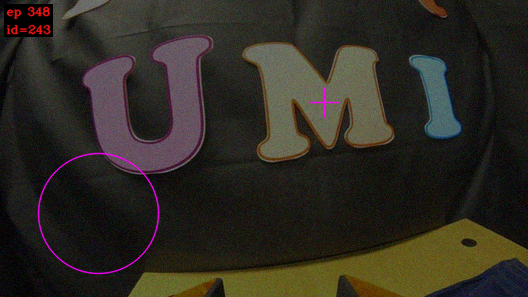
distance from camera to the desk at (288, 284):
45.7 cm
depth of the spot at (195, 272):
52.4 cm
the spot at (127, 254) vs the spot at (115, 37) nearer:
The spot at (115, 37)
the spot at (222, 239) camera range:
49.9 cm
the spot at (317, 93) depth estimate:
48.0 cm
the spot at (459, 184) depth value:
56.0 cm
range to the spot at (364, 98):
49.1 cm
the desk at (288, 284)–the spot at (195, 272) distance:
24.9 cm
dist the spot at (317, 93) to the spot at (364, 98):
11.3 cm
